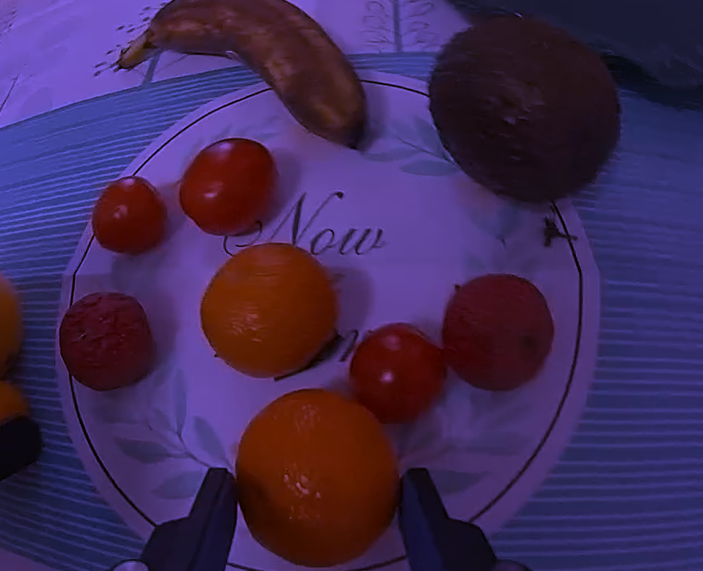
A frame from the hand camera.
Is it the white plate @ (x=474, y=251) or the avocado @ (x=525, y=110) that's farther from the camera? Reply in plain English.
Probably the white plate.
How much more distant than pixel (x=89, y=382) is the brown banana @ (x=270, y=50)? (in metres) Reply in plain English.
0.031 m, approximately.
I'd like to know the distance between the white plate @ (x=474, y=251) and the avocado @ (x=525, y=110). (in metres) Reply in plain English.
About 0.054 m, straight-line.
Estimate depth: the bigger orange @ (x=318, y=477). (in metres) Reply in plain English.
The bigger orange @ (x=318, y=477) sits about 0.100 m away.
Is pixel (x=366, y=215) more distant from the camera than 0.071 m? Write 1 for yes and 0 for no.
1
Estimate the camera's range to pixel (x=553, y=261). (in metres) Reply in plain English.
0.158 m or so.
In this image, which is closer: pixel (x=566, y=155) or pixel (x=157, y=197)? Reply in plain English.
Pixel (x=566, y=155), I think.
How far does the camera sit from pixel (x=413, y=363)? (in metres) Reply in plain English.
0.129 m.
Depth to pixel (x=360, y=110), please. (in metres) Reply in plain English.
Somewhere near 0.170 m.
